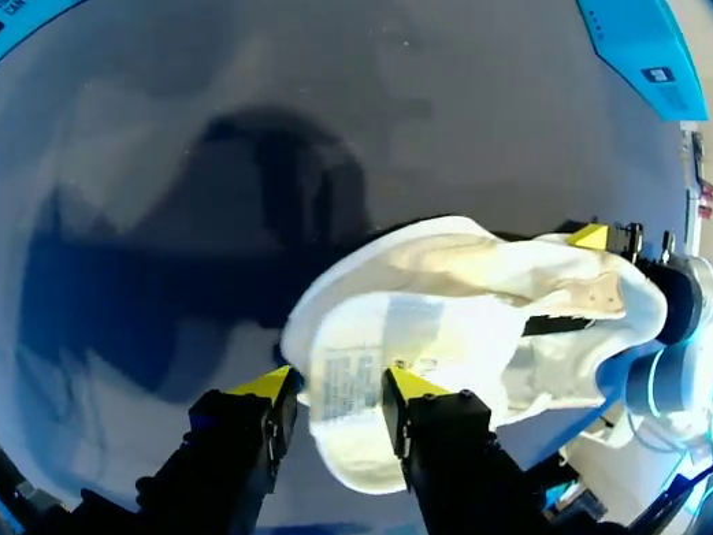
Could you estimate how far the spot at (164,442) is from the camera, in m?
0.177m
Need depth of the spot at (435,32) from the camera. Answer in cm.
15.2cm
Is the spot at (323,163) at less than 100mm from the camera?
no
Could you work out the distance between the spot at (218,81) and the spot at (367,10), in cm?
11.1cm
